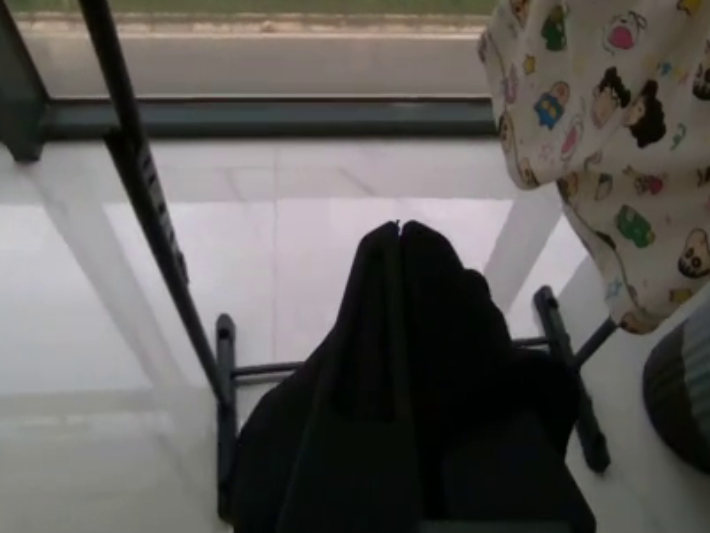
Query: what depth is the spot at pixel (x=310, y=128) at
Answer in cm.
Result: About 152.6 centimeters
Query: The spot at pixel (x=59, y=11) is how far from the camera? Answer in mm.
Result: About 1256 millimeters
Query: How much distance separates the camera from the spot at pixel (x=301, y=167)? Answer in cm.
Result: About 148.2 centimeters
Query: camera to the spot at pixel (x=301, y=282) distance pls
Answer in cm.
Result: About 129.6 centimeters
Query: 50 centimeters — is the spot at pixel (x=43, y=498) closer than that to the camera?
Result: No
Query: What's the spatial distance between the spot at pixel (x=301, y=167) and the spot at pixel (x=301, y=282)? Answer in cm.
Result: About 34.6 centimeters
